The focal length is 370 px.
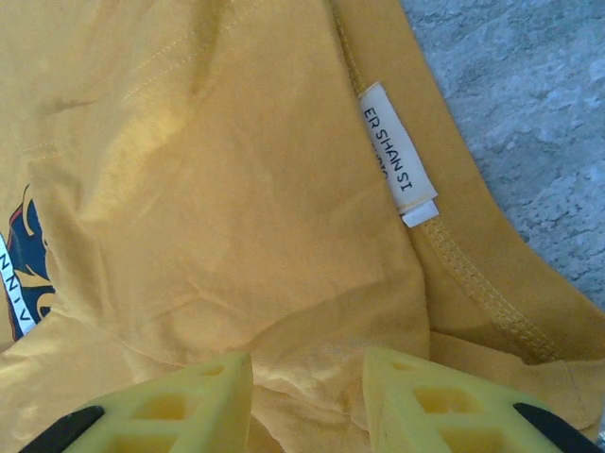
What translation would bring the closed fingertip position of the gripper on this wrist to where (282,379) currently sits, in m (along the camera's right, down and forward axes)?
(-0.009, 0.019, 0.037)

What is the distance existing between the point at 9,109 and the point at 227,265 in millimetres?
185

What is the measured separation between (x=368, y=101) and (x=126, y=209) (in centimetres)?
12.1

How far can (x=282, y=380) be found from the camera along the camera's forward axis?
0.130 meters

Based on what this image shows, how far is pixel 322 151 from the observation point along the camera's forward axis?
0.412ft

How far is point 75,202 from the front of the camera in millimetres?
188

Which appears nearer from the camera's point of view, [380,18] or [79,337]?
[380,18]

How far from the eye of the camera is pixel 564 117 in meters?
0.096

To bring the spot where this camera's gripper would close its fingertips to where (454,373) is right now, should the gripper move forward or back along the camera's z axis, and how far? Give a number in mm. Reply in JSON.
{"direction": "back", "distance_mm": 18}

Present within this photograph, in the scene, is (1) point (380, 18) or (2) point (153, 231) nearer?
(1) point (380, 18)

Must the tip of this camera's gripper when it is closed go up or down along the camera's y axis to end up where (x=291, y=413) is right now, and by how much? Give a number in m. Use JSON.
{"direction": "down", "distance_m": 0.033}

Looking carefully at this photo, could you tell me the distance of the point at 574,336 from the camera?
0.320 ft

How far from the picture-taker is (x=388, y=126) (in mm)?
116

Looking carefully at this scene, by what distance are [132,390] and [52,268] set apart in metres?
0.150

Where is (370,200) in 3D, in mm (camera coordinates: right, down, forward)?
(21, -9, 120)

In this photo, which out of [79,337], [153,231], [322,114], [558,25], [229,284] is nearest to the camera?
[558,25]

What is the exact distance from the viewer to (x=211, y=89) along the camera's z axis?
14.4 cm

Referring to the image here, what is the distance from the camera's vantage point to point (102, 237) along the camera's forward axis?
0.181m

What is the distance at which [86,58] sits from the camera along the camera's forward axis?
0.595ft

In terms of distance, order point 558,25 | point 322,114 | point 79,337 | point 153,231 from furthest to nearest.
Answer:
point 79,337, point 153,231, point 322,114, point 558,25

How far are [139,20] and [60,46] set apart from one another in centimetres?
6.1

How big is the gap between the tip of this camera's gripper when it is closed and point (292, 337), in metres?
0.040

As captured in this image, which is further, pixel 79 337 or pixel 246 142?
pixel 79 337

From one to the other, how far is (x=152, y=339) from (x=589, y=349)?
0.518ft

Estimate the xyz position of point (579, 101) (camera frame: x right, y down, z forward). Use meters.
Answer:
(0.071, -0.032, 0.094)

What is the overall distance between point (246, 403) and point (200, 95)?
0.115 meters

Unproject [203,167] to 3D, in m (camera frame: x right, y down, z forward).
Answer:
(-0.041, -0.024, 0.150)
